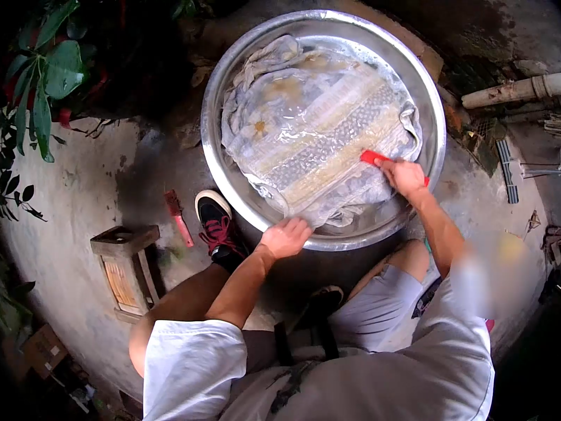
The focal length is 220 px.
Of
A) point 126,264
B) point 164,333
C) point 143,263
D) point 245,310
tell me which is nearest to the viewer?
point 164,333

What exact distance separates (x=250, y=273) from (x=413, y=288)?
0.446 metres

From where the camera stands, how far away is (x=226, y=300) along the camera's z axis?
0.321 m

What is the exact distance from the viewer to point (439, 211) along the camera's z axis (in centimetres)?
35.4

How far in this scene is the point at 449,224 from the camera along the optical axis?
0.322 metres

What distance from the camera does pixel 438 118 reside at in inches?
17.68

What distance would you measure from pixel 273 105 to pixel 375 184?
35.7 centimetres

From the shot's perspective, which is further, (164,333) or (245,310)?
(245,310)

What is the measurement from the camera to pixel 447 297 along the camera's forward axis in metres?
0.236

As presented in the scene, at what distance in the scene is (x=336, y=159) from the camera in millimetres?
562

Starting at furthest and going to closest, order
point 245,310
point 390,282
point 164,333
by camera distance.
point 390,282
point 245,310
point 164,333

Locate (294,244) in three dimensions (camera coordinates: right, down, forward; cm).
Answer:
(3.0, 7.6, 48.1)

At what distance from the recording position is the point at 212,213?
60.8 centimetres

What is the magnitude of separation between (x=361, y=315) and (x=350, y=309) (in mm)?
38

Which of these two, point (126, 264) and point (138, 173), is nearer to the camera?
point (126, 264)

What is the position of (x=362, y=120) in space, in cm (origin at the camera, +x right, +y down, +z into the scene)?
(22.6, -24.8, 52.6)

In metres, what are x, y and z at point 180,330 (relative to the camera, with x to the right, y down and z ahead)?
(-0.154, 0.181, 0.264)

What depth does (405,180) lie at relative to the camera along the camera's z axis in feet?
1.444

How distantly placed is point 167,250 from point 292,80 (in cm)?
72.7

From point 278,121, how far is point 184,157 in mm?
350

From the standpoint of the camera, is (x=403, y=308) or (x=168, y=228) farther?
(x=168, y=228)

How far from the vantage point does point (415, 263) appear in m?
0.505

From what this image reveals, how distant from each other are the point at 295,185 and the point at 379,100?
0.348 m
